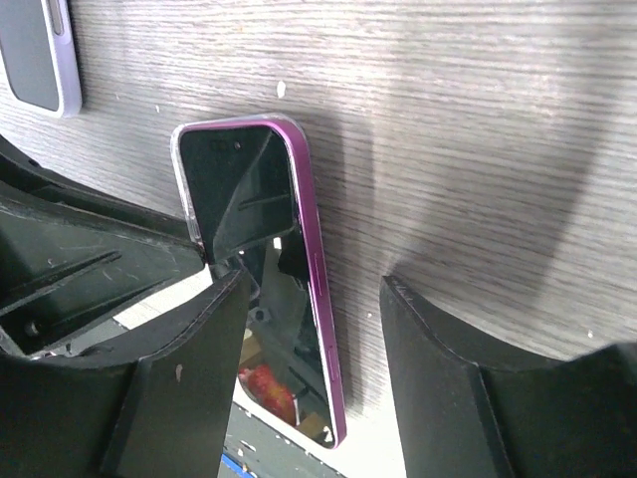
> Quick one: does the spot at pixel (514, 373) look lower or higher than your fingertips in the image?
lower
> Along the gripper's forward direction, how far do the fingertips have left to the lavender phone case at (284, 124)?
approx. 3.7 cm
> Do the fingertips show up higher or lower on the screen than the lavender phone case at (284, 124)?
lower
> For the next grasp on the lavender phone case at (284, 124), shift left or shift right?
left
